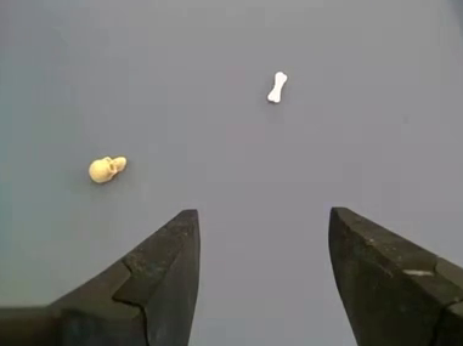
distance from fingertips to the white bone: 0.204 m
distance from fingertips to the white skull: 0.173 m
